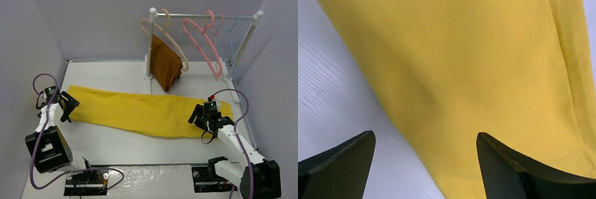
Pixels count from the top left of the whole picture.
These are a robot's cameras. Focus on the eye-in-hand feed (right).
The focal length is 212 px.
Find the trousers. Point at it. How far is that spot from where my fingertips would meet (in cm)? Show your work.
Where the fingertips would meet: at (425, 135), depth ≈ 14.9 cm
Trousers: at (479, 59), depth ≈ 21.8 cm
Forward = object depth − fingertip depth = 21.8 − 14.9 = 6.9 cm
Right of the fingertips ≈ 5.3 cm
Down from the fingertips ≈ -7.1 cm
Total distance = √(forward² + right² + down²) = √(6.9² + 5.3² + (-7.1)²) = 11.2 cm
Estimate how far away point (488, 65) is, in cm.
22.4
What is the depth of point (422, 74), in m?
0.206
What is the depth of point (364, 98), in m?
0.200
